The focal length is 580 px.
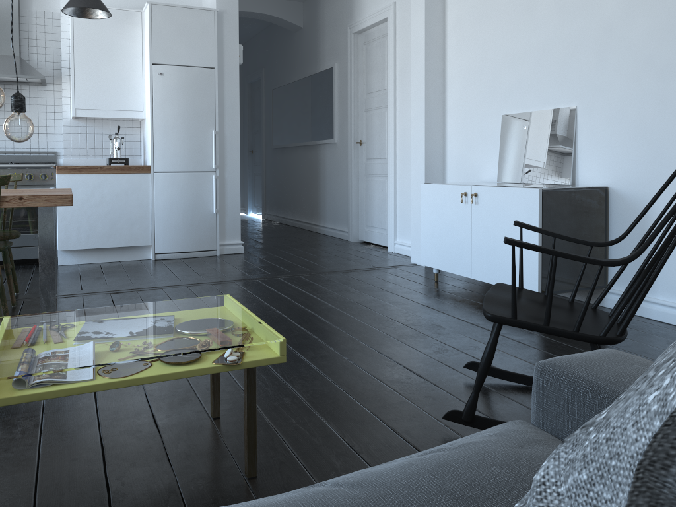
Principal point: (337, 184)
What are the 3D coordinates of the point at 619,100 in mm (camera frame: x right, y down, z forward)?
(1661, -497, 3429)

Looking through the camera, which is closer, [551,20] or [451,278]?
[551,20]

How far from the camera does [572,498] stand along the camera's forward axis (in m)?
0.46

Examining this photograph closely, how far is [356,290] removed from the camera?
4.05 metres

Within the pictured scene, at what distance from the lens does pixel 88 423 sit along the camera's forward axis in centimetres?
196

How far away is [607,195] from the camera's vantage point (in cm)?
514

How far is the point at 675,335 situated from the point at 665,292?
0.31m

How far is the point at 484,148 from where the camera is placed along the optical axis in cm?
454

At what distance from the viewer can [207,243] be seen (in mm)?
5572

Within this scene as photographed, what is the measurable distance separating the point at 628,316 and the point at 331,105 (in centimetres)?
552

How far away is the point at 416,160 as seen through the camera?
16.6 ft

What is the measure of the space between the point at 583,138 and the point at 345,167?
3.46 m

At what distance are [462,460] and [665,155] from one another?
2.81 metres

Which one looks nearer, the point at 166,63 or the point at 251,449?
the point at 251,449

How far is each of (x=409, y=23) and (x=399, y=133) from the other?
1046mm

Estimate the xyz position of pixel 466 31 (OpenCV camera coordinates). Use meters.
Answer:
(1.04, -1.24, 4.72)

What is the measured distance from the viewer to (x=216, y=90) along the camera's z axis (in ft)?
18.3

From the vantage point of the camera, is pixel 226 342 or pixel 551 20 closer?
pixel 551 20

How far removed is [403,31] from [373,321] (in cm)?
329

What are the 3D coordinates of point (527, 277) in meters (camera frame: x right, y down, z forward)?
(1.09, 0.54, 3.36)

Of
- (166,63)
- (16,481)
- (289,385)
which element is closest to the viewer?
(16,481)

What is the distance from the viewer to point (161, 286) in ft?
13.7

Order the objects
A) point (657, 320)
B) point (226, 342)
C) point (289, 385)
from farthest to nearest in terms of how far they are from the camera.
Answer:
1. point (226, 342)
2. point (657, 320)
3. point (289, 385)
